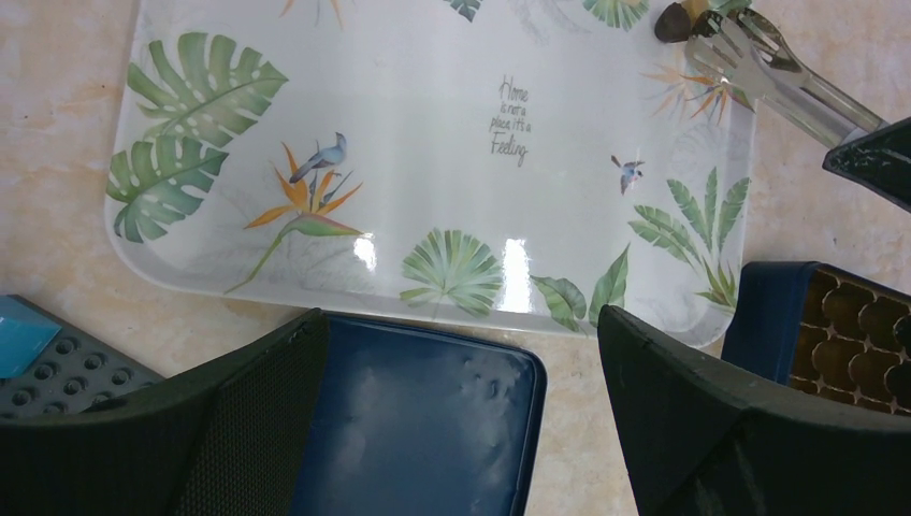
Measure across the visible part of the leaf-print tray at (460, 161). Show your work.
True size ≈ 46.2 cm
Opposite edges: (119, 123), (747, 179)
Size in the image = √((747 - 119)² + (179 - 123)²) = 630 px
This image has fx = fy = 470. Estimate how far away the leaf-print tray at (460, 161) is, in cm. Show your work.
Depth = focal length × true size / size in the image = 470 × 46.2 / 630 = 34.5 cm
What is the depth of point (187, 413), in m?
0.073
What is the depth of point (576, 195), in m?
0.351
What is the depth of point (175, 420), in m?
0.069
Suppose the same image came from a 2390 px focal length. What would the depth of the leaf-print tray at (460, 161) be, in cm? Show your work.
Depth = focal length × true size / size in the image = 2390 × 46.2 / 630 = 175.3 cm
